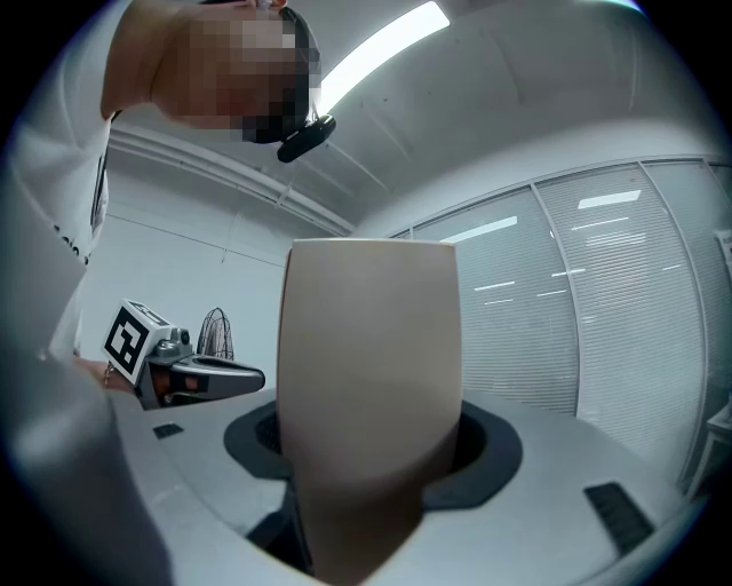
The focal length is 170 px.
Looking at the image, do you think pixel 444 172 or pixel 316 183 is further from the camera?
pixel 316 183

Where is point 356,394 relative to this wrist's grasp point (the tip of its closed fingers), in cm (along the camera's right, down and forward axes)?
(0.3, -1.3, -4.4)

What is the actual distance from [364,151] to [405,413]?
2821mm

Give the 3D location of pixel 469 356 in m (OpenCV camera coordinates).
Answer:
(0.707, 0.445, 1.062)

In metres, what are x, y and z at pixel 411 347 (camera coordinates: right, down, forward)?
(0.017, 0.022, 0.066)

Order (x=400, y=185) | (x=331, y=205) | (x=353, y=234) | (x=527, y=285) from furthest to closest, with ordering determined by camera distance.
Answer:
(x=331, y=205) → (x=353, y=234) → (x=400, y=185) → (x=527, y=285)

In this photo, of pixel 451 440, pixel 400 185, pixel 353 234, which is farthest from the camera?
pixel 353 234

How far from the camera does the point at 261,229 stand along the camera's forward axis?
1.937 meters

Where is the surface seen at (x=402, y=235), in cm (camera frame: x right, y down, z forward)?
(36.0, -59.9, 174.2)

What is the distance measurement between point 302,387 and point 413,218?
1876mm

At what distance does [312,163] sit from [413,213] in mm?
1681

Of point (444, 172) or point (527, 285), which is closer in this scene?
point (527, 285)

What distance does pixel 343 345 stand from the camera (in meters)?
0.063

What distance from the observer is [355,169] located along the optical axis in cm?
234.1

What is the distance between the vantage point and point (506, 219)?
105.2 centimetres

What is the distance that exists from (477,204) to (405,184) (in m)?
0.964

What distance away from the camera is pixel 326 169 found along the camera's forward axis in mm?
2264

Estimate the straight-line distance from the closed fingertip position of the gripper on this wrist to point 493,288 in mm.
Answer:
1295

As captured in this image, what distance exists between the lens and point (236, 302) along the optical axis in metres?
1.590

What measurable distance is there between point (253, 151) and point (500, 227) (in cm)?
295.1

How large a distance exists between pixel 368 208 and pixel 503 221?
1.670m

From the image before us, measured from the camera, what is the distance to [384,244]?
7.2 cm

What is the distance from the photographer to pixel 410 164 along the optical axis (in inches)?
74.51

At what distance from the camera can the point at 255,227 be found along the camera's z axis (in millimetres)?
1888

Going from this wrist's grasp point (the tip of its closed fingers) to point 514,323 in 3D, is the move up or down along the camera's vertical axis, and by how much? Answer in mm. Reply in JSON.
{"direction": "down", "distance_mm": 146}

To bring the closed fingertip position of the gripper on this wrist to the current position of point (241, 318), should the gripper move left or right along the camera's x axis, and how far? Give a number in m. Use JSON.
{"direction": "left", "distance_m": 1.331}

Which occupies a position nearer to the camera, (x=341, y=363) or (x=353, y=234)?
(x=341, y=363)
